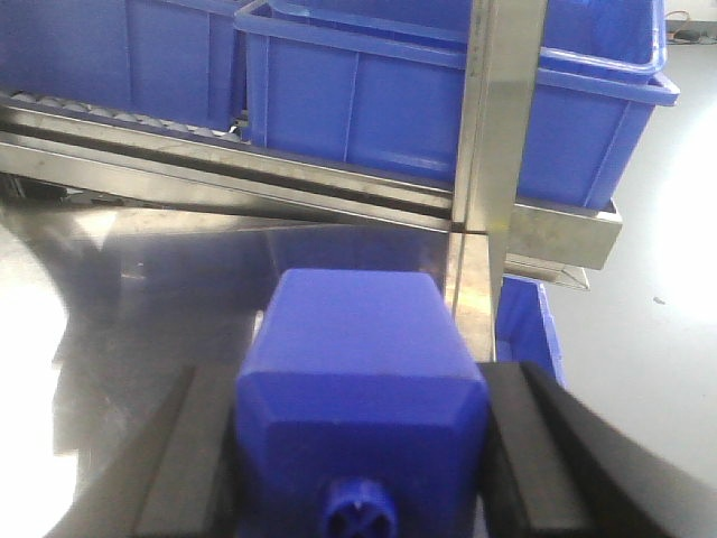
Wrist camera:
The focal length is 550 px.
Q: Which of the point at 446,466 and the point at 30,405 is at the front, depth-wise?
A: the point at 446,466
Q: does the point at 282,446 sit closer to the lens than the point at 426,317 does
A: yes
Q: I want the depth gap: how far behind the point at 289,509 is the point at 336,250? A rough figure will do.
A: 0.49 meters
